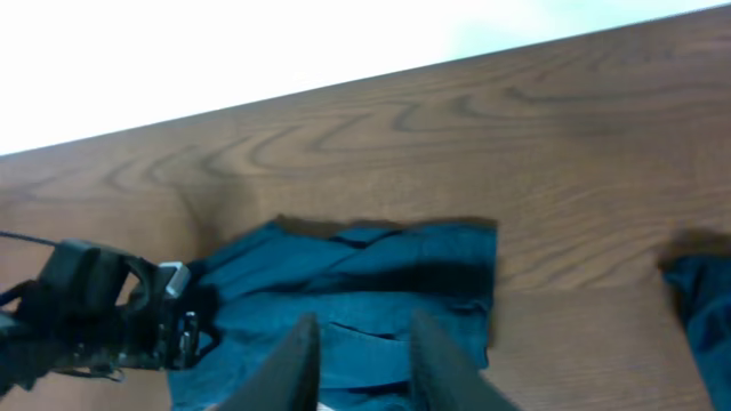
how far from the blue cloth located at (359, 277) are the gripper tips right now
I need it in m. No need to be exact. Leave out the unit.
0.40
Give the lateral move that would center the gripper on the blue fabric located at (699, 275). I need it in m. No need to be exact.
0.34 to the right
